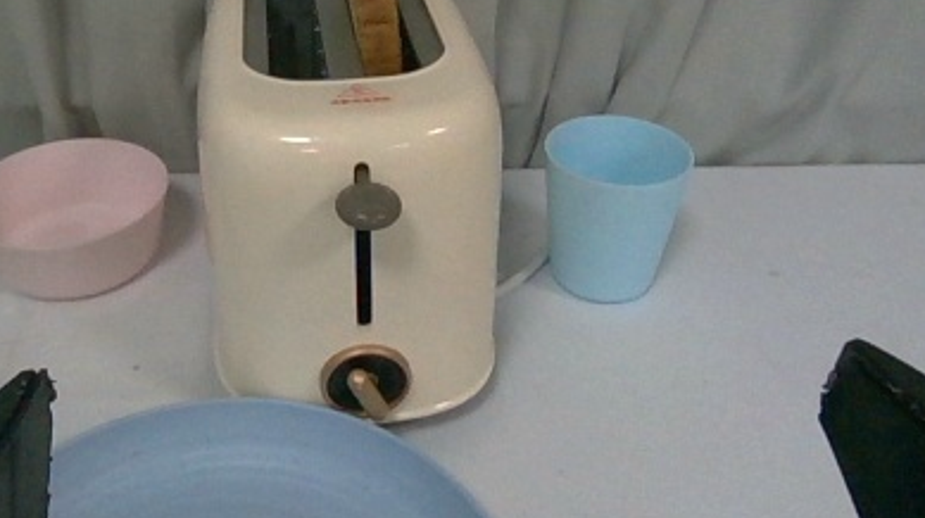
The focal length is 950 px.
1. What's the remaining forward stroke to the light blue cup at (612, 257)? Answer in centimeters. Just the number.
33.0
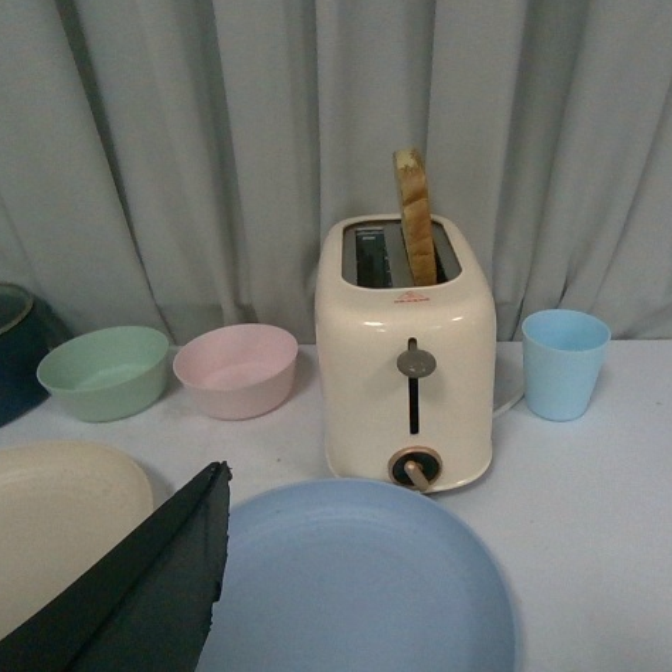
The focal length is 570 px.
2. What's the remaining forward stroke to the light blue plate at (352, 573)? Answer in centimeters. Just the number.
16.9
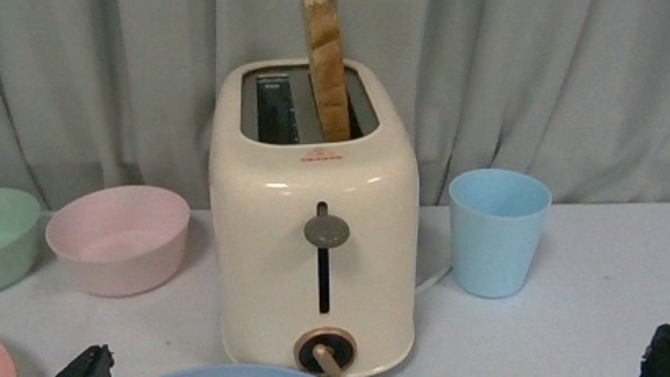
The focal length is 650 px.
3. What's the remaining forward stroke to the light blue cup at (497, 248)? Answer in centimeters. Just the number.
32.8
